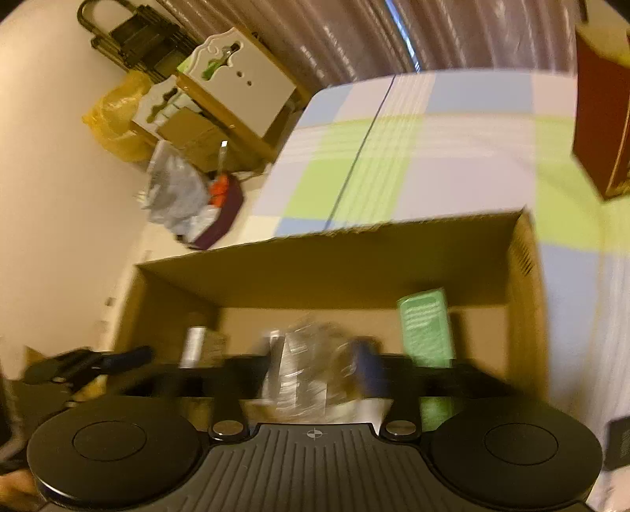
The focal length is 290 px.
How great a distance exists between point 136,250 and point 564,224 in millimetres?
1615

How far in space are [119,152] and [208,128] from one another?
2.002 ft

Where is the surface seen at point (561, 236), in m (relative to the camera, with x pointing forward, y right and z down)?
(0.183, 0.210, -0.032)

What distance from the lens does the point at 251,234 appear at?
15.35 inches

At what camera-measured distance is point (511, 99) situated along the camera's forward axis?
10.07 inches

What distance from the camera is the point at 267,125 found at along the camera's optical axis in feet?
3.031

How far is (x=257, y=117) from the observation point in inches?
35.10

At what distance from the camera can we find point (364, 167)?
332mm

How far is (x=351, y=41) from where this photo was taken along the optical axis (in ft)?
3.357

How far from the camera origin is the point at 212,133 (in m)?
0.876

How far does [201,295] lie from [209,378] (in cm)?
26.2

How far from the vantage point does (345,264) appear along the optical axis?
176 mm

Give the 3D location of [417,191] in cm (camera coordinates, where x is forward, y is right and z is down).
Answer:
(28.0, 10.5, -8.4)

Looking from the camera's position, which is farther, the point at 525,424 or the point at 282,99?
the point at 282,99

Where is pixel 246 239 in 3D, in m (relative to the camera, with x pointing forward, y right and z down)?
(0.391, -0.092, -0.046)

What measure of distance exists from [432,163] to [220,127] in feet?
2.659

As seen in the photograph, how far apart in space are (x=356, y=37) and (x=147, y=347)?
1398 mm

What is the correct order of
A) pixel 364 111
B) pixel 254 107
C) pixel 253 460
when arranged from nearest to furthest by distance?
pixel 253 460
pixel 364 111
pixel 254 107

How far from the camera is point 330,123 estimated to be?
1.334 feet

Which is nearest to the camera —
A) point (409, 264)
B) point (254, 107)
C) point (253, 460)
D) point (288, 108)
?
point (253, 460)

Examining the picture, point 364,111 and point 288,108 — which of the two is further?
point 288,108

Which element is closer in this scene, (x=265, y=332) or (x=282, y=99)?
(x=265, y=332)

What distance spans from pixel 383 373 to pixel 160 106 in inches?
54.70
